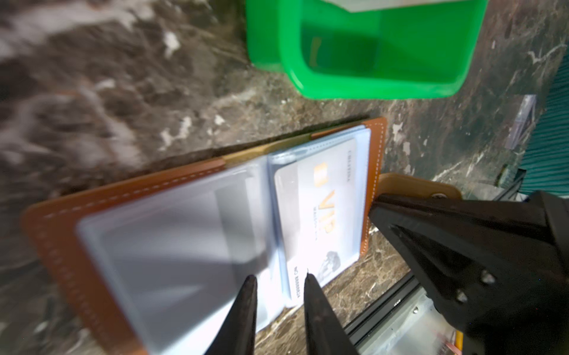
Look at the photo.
> Which horizontal and vertical shift centers the end effector on the white VIP credit card at <320, 215>, in inches? Roughly is fine.
Right: 1 inch / up: 1 inch
> The tan card holder at <55, 233> is on the left or the right of the end effector?
Left
